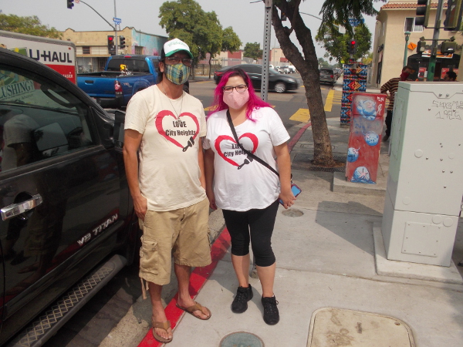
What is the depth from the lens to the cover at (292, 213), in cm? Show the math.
Edges: (281, 213), (303, 212)
Real span across the line of sight ≈ 25.4 cm
Span in the image = √((303 - 281)² + (213 - 212)²) = 22 px
Focal length ≈ 390 px
Depth = focal length × real span / span in the image = 390 × 25.4 / 22 = 450.3 cm
